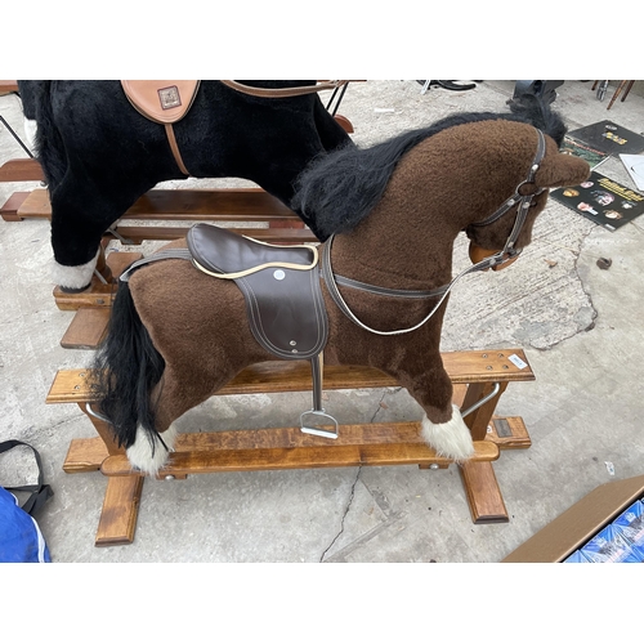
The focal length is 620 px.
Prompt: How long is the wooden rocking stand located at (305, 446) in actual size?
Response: 1.19 metres

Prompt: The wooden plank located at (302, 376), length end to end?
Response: 1.18 metres

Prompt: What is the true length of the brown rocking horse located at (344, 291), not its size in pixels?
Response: 1.10 metres

